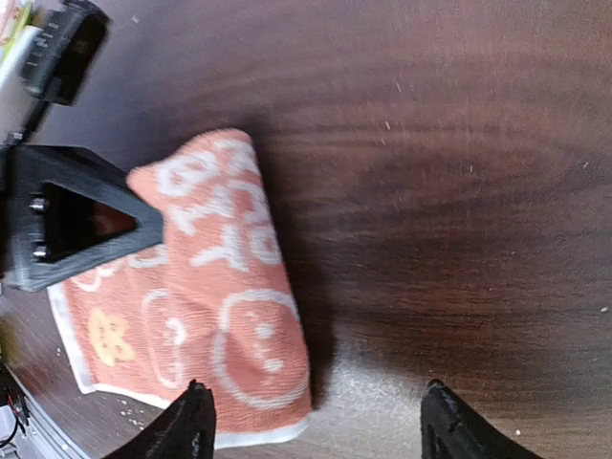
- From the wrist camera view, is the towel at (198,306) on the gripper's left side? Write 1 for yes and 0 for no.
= 1
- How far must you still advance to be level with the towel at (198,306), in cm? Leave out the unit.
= 4.1
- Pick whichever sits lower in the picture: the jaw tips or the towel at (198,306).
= the jaw tips
